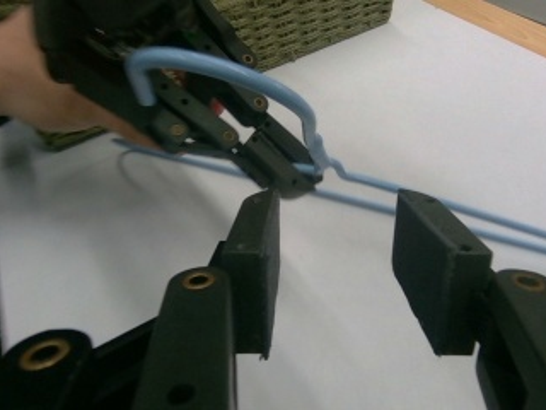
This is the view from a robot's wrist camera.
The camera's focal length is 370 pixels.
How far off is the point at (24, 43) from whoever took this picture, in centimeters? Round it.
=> 20 cm
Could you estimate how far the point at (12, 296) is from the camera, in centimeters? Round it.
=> 25 cm
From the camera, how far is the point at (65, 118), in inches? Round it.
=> 8 in
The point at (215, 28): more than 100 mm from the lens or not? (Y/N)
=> Y
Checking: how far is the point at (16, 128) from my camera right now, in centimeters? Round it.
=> 35 cm
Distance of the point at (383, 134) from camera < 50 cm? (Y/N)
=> Y
